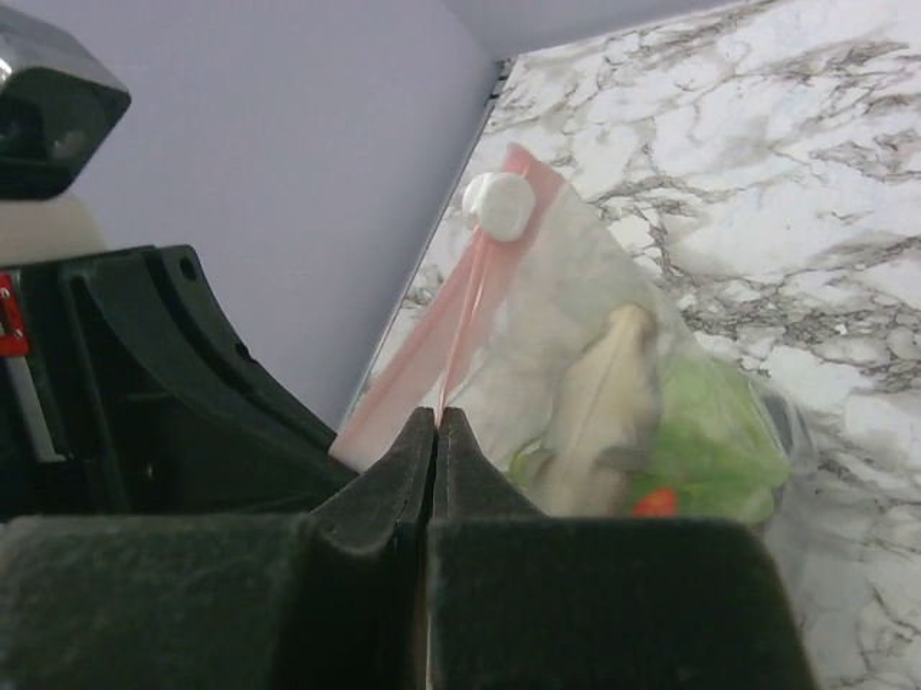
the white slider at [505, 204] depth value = 0.133 meters.
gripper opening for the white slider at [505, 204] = 0.017 meters.
